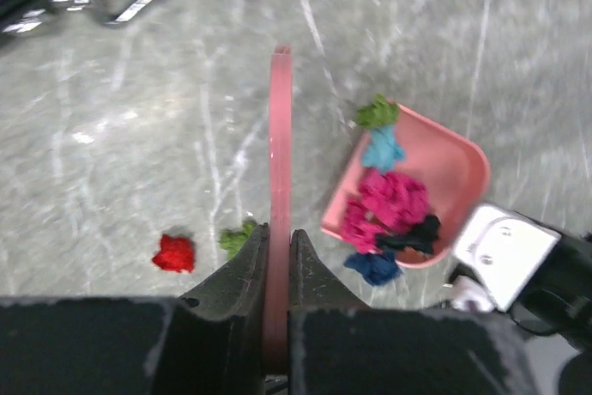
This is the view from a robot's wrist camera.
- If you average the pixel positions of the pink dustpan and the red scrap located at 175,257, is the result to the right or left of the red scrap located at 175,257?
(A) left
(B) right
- (B) right
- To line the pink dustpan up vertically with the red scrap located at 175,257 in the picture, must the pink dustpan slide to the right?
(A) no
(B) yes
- (A) no
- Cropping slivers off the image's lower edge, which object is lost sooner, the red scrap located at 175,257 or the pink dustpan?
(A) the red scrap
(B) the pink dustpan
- (A) the red scrap
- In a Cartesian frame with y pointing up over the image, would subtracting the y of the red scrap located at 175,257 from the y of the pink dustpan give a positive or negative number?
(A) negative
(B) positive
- (B) positive
